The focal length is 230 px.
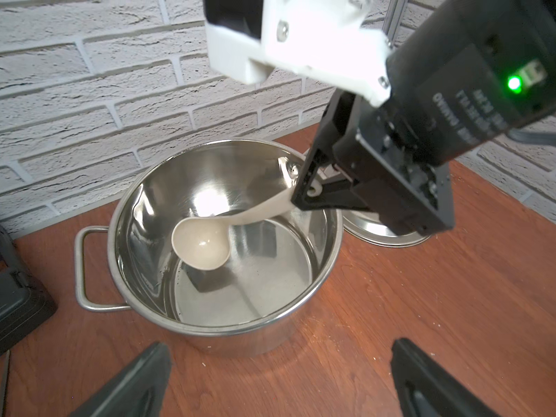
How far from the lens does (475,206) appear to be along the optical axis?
502 millimetres

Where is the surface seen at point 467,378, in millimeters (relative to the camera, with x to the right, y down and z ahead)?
(268, 224, 318)

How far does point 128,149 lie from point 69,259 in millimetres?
218

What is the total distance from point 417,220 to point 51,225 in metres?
0.61

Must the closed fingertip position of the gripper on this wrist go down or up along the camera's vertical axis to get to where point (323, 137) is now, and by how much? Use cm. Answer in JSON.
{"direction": "up", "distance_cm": 9.1}

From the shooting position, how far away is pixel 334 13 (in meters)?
0.11

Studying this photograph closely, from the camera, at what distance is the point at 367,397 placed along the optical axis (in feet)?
1.00

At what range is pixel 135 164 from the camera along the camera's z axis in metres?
0.51

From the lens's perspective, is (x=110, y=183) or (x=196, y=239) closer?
(x=196, y=239)

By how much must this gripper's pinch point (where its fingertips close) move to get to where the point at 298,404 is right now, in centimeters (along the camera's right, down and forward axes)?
(2.5, 18.7, 20.5)

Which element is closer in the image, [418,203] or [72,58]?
[418,203]

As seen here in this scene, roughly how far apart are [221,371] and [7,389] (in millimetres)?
275

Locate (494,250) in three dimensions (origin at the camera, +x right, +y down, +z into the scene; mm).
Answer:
(417, 75, 440)

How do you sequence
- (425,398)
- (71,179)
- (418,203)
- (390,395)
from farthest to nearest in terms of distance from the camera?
(71,179)
(390,395)
(418,203)
(425,398)

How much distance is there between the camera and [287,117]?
653 mm

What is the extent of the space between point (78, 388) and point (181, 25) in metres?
0.54

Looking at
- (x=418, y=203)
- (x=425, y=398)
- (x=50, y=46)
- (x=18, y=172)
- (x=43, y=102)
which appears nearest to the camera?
(x=425, y=398)

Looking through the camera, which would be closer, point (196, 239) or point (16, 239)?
point (196, 239)

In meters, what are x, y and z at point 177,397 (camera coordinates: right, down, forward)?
(-0.131, 0.231, 0.301)

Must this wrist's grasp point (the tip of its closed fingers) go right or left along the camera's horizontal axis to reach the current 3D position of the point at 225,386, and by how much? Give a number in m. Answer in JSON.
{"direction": "left", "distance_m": 0.073}

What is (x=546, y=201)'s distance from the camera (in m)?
0.50

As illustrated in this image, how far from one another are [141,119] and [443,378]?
552 millimetres

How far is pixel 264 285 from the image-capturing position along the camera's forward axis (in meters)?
0.38

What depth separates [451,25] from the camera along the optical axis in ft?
0.31

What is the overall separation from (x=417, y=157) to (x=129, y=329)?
420 millimetres

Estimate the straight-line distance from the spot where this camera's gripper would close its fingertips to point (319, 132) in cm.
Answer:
10.5

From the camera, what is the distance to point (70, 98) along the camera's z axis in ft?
1.29
